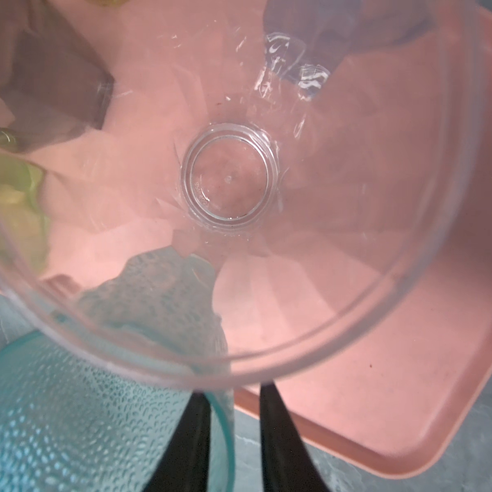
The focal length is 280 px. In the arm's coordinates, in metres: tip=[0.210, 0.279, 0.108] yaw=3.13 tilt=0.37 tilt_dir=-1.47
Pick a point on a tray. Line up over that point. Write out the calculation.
Tray: pixel (383, 414)
Spot straight below the gripper: (235, 299)
Error right in the picture ≈ 0.106 m
Error up in the picture ≈ -0.080 m
Picture right, in the arm's axes = (cos(yaw), sin(yaw)) = (cos(3.13), sin(3.13)) = (-1.000, 0.012)
Picture up, in the arm's axes = (-sin(yaw), cos(yaw)) = (-0.012, -1.000)
Move = error right × picture right + error up × picture up = 0.106 × (-1.000, 0.012) + (-0.080) × (-0.012, -1.000) = (-0.105, 0.081) m
Goal = tip + move = (0.210, 0.279) + (-0.105, 0.081) = (0.105, 0.360) m
Length of the move = √((-0.105)² + 0.081²) = 0.133 m
Lined up before the move (within 0.02 m)? 0.133 ≥ 0.02, so no
